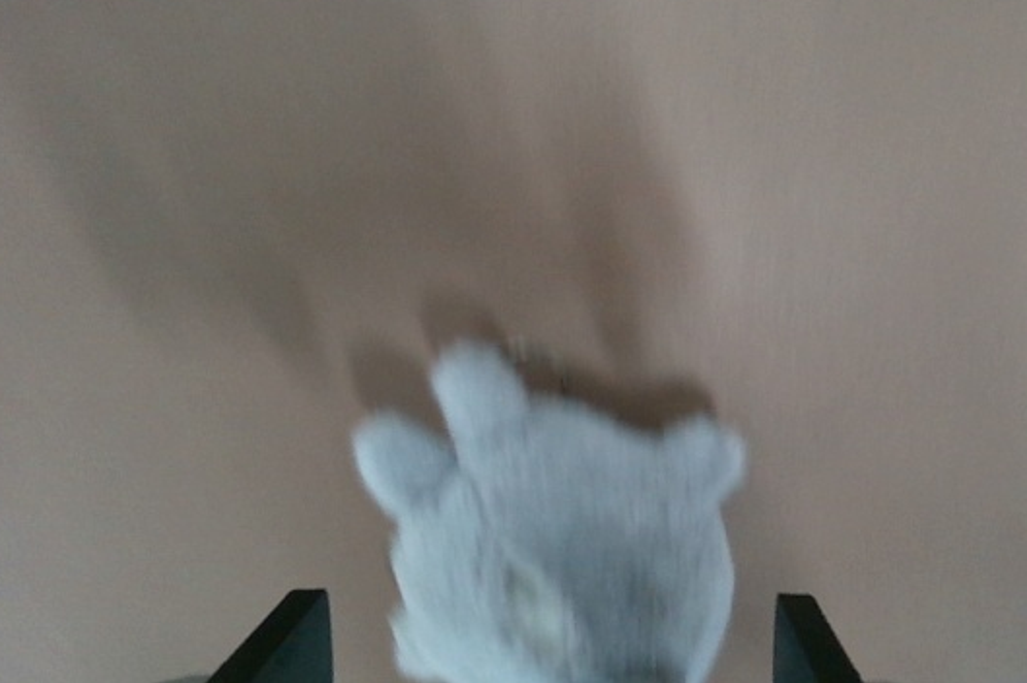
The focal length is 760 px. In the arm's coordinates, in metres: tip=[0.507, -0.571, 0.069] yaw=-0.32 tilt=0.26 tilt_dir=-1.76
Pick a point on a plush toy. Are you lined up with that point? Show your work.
Plush toy: pixel (562, 561)
Where the gripper would land: (556, 532)
Error right in the image ≈ 0.002 m
Error up in the image ≈ -0.008 m
Image right, in the arm's axes = (cos(yaw), sin(yaw)) = (cos(-0.32), sin(-0.32)) = (0.949, -0.315)
Image up, in the arm's axes = (-sin(yaw), cos(yaw)) = (0.315, 0.949)
Move = error right × image right + error up × image up = 0.002 × (0.949, -0.315) + (-0.008) × (0.315, 0.949) = (-0.001, -0.008) m
Goal = tip + move = (0.507, -0.571) + (-0.001, -0.008) = (0.506, -0.579) m
Length of the move = √((-0.001)² + (-0.008)²) = 0.008 m
Lined up (within 0.02 m)? 0.008 < 0.02, so yes
